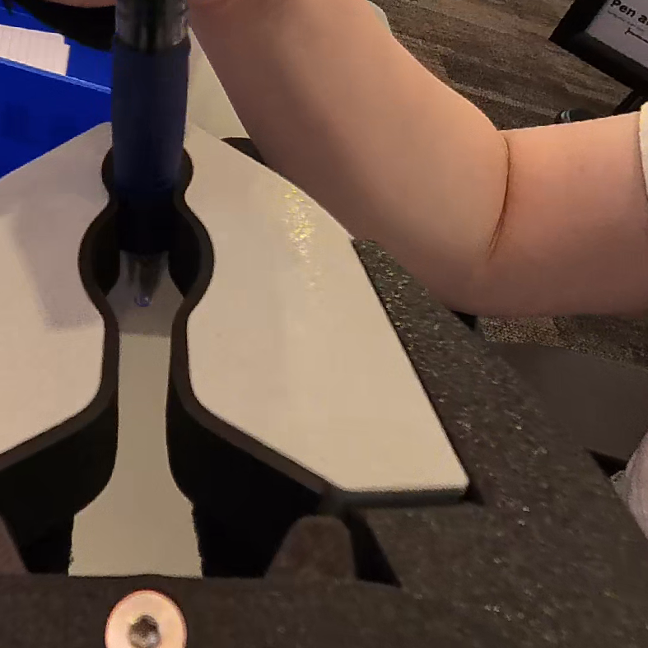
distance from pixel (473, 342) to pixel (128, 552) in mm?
226
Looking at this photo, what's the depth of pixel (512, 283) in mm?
371
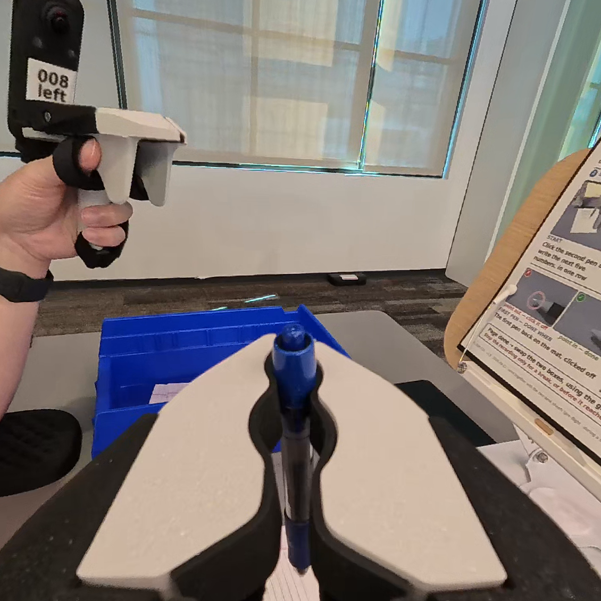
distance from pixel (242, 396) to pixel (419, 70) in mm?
3540
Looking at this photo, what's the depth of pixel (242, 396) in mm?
97
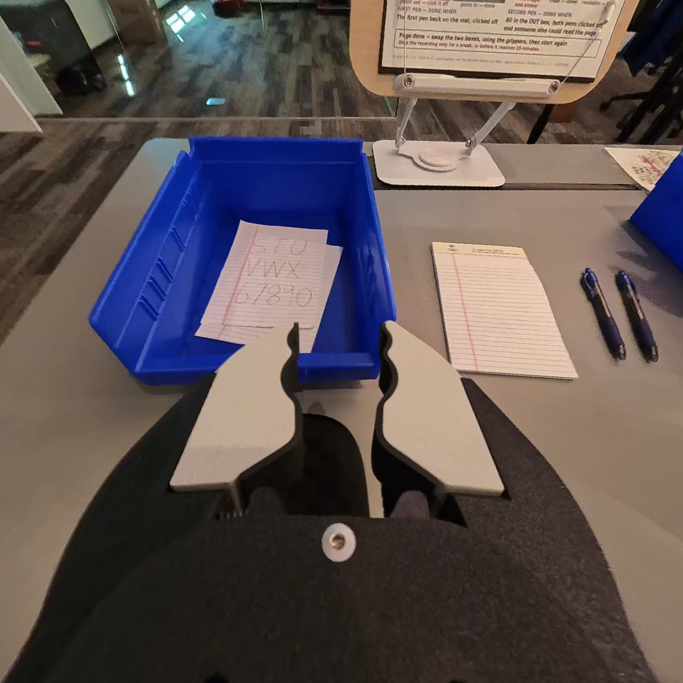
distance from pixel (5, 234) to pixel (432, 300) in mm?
2275
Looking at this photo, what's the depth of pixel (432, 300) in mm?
351
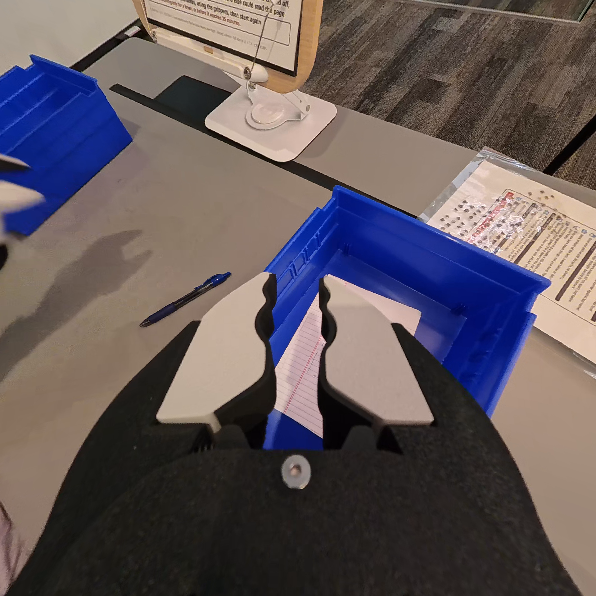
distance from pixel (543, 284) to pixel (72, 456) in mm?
525
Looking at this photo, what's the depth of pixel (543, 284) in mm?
210
